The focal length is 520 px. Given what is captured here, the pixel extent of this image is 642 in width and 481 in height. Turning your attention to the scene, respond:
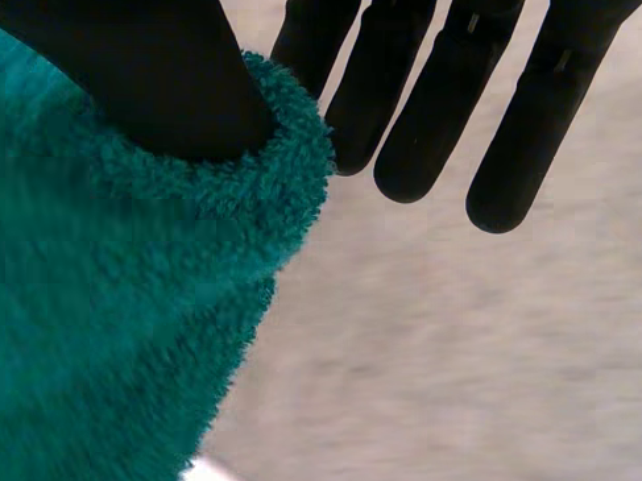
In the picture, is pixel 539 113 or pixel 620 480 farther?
pixel 620 480

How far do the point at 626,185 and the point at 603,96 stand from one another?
89 millimetres

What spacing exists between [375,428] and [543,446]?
0.16 metres

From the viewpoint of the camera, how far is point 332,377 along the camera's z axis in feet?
1.76

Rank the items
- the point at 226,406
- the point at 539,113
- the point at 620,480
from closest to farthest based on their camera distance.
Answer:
the point at 539,113 → the point at 620,480 → the point at 226,406

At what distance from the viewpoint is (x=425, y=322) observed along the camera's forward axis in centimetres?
51.5

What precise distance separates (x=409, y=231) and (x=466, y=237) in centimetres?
5.7

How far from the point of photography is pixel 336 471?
527 mm

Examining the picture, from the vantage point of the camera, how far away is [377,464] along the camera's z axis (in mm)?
516

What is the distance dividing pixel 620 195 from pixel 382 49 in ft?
1.41

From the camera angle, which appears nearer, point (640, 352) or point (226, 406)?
point (640, 352)

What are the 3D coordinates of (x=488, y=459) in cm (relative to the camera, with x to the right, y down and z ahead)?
(15.6, 20.3, 48.5)

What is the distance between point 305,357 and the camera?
548mm

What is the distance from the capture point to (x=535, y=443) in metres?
0.47

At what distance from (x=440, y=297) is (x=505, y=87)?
8.74 inches

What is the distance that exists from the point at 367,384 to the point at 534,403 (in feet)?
0.52

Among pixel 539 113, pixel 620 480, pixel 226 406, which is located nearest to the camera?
pixel 539 113

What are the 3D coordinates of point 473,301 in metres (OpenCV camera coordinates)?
(0.149, 0.059, 0.503)

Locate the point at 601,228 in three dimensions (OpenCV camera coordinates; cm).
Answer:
(26.2, -1.1, 47.4)

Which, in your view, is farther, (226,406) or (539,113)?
(226,406)

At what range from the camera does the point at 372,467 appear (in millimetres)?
517

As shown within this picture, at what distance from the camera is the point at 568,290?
478 millimetres

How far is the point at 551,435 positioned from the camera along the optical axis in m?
0.47
